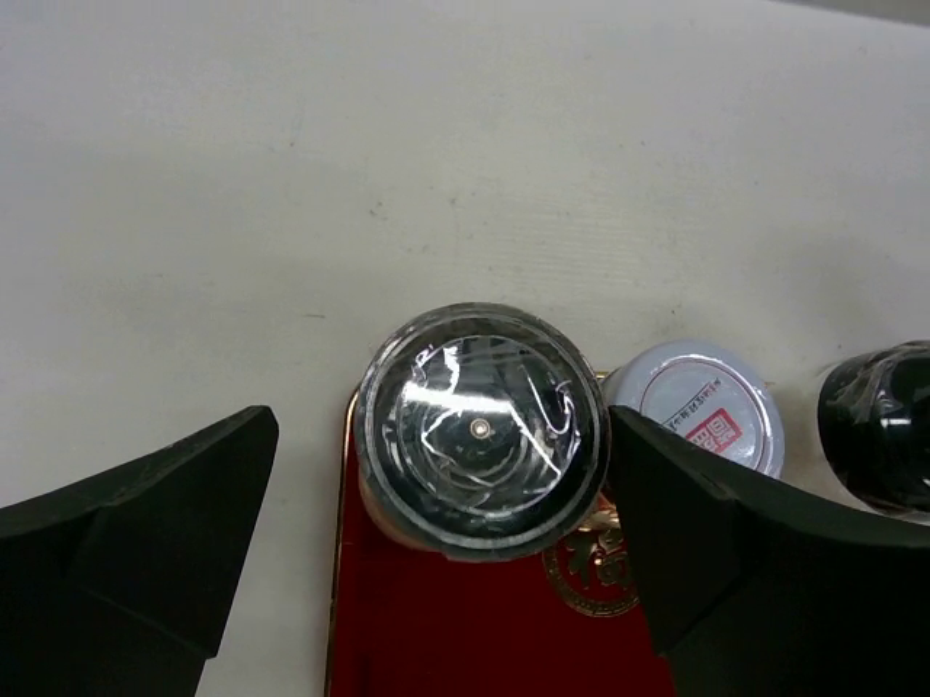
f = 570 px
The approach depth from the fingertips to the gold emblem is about 8 mm.
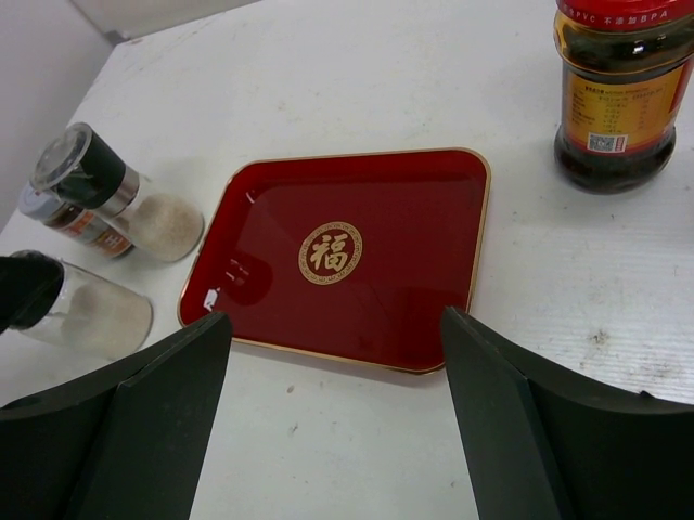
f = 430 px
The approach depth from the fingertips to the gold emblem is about 144 mm.
